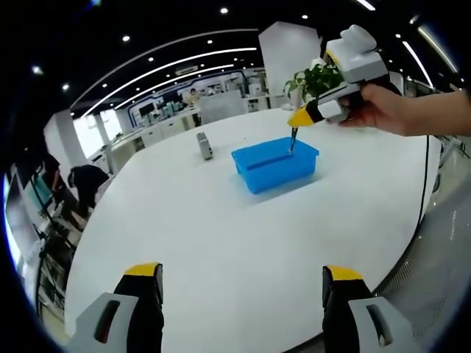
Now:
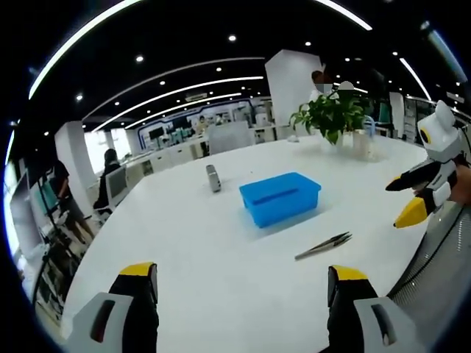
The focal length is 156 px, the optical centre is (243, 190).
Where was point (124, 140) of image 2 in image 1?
[114, 120]
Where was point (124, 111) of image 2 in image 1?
[113, 92]
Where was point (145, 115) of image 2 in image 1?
[134, 92]
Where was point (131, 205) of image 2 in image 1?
[122, 182]
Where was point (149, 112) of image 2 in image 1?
[139, 89]
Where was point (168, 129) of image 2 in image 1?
[159, 104]
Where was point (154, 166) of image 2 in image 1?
[146, 142]
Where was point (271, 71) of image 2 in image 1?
[265, 42]
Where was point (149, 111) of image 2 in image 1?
[138, 88]
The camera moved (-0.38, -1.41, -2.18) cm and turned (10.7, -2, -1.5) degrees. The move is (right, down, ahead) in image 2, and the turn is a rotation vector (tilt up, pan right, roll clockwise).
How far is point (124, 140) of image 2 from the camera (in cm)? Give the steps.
Match in image 1: (114, 120)
Lens distortion: too large to triangulate
Estimated depth ~ 432.0 cm
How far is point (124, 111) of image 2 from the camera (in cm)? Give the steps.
Match in image 1: (113, 92)
Lens distortion: too large to triangulate
Estimated depth ~ 324.1 cm
